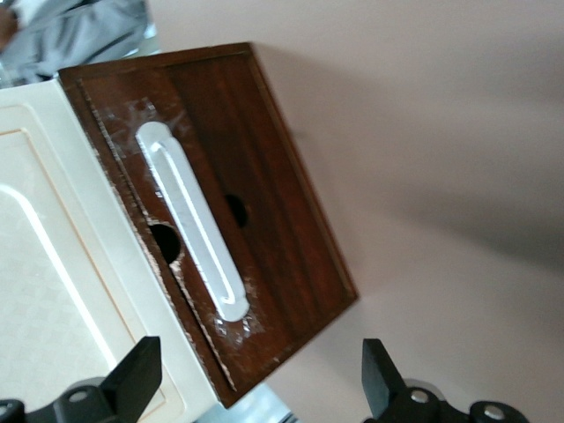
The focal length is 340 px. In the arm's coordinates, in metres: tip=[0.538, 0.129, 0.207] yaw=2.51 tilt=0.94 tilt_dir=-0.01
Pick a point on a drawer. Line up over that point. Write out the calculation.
Drawer: at (210, 96)
Going straight down, the gripper lands at: (473, 162)
Error right in the picture ≈ -0.255 m
Error up in the picture ≈ 0.017 m
Picture right, in the arm's axes = (cos(yaw), sin(yaw)) = (cos(2.51), sin(2.51)) = (-0.807, 0.590)
Picture up, in the arm's axes = (-sin(yaw), cos(yaw)) = (-0.590, -0.807)
Move = error right × picture right + error up × picture up = -0.255 × (-0.807, 0.590) + 0.017 × (-0.590, -0.807) = (0.196, -0.164) m
Goal = tip + move = (0.538, 0.129) + (0.196, -0.164) = (0.734, -0.035) m
Distance to move = √(0.196² + (-0.164)²) = 0.256 m
Lined up already (within 0.02 m)? 0.256 ≥ 0.02, so no
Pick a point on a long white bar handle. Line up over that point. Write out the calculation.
Long white bar handle: at (169, 165)
Going straight down, the gripper lands at: (473, 162)
Error right in the picture ≈ -0.207 m
Error up in the picture ≈ -0.019 m
Picture right, in the arm's axes = (cos(yaw), sin(yaw)) = (cos(2.51), sin(2.51)) = (-0.807, 0.590)
Picture up, in the arm's axes = (-sin(yaw), cos(yaw)) = (-0.590, -0.807)
Move = error right × picture right + error up × picture up = -0.207 × (-0.807, 0.590) + (-0.019) × (-0.590, -0.807) = (0.178, -0.107) m
Goal = tip + move = (0.538, 0.129) + (0.178, -0.107) = (0.716, 0.022) m
Distance to move = √(0.178² + (-0.107)²) = 0.208 m
Lined up already (within 0.02 m)? 0.208 ≥ 0.02, so no
